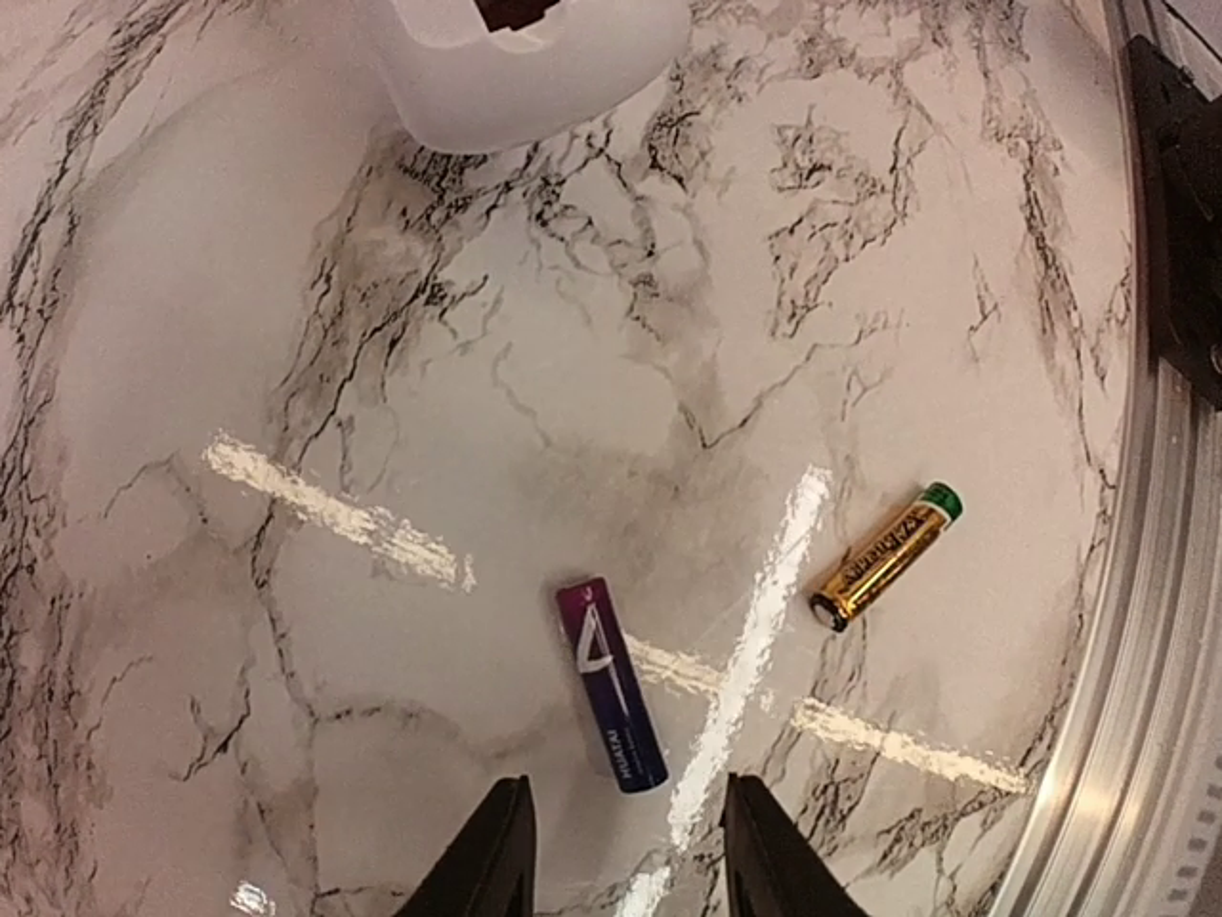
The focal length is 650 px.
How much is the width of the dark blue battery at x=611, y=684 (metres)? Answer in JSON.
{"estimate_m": 0.010}
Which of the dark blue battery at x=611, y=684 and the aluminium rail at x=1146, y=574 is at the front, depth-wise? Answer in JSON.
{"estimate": "dark blue battery"}
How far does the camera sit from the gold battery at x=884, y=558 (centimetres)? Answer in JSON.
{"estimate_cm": 12.9}
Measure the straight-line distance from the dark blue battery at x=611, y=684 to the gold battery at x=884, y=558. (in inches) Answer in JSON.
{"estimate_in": 2.5}
